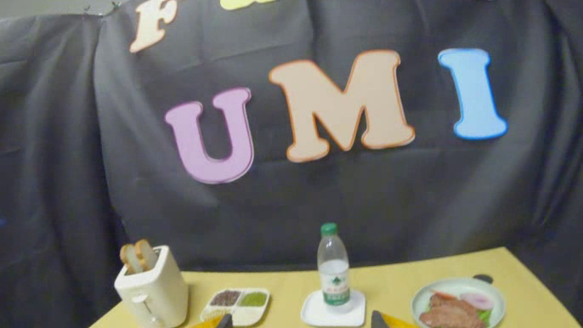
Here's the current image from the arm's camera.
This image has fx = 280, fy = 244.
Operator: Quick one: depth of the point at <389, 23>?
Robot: 26.2 inches.
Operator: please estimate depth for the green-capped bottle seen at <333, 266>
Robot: 19.5 inches.
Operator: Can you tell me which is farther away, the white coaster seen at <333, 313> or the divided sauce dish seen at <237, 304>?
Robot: The divided sauce dish.
